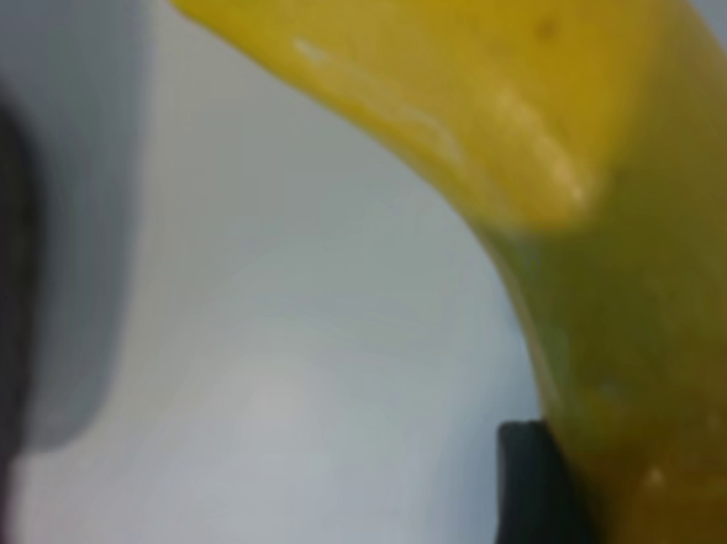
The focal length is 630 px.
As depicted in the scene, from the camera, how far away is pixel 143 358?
289 mm

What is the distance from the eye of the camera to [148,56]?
271mm

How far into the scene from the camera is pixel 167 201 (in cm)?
27.9

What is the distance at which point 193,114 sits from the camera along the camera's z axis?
27.4cm

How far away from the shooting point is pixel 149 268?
0.28 m

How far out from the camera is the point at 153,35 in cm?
27.0

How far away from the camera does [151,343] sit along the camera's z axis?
28.9 cm
